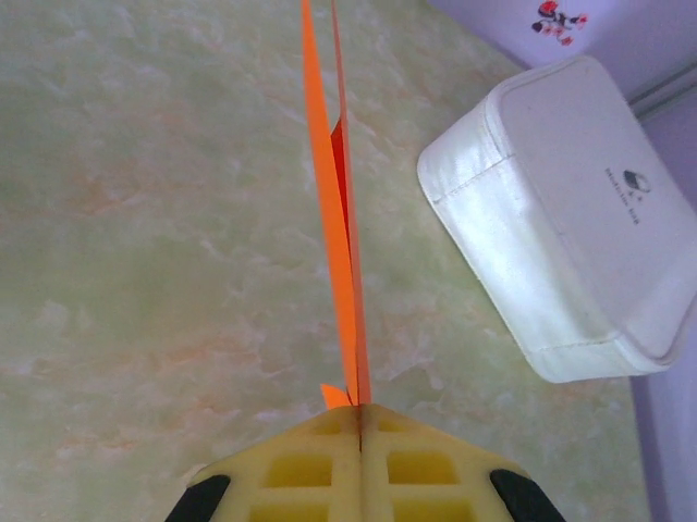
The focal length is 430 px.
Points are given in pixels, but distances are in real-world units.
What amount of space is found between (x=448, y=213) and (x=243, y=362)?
0.211 m

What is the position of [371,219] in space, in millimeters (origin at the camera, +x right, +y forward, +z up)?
(16, 336, 34)

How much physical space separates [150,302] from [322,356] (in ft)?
0.363

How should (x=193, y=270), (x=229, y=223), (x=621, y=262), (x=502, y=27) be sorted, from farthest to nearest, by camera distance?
1. (x=502, y=27)
2. (x=621, y=262)
3. (x=229, y=223)
4. (x=193, y=270)

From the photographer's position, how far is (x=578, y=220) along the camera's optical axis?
0.313m

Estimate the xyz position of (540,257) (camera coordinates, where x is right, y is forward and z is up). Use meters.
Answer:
(0.143, 0.320, 0.003)

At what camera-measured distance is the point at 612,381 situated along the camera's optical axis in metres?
0.434

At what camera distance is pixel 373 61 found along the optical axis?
15.55 inches

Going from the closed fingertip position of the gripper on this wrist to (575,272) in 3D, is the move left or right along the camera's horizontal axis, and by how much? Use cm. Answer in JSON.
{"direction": "right", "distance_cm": 16.1}

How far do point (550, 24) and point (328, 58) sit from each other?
12.37 inches

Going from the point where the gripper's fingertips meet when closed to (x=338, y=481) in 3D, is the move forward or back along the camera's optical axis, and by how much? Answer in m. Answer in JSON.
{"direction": "back", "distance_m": 0.030}

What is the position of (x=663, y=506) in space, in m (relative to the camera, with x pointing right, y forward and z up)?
(0.315, 0.424, -0.247)

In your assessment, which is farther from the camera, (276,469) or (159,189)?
(159,189)

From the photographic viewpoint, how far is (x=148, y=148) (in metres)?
0.263

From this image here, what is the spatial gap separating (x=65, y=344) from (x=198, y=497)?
0.196m

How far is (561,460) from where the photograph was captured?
363mm

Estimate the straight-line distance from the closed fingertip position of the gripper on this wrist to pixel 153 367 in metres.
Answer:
0.175

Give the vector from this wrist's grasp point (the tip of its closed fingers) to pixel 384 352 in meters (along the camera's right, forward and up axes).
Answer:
(0.022, 0.212, -0.029)

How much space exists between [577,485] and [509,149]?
29.3 centimetres

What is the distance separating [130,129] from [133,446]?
184 millimetres

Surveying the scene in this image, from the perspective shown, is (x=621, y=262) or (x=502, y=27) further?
(x=502, y=27)

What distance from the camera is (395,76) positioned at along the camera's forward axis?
40.6 centimetres

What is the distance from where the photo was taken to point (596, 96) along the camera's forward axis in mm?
390

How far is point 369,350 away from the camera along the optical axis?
29.9 cm

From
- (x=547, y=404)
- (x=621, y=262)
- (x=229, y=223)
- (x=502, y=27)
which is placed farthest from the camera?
(x=502, y=27)

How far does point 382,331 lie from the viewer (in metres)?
0.310

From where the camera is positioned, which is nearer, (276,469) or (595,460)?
(276,469)
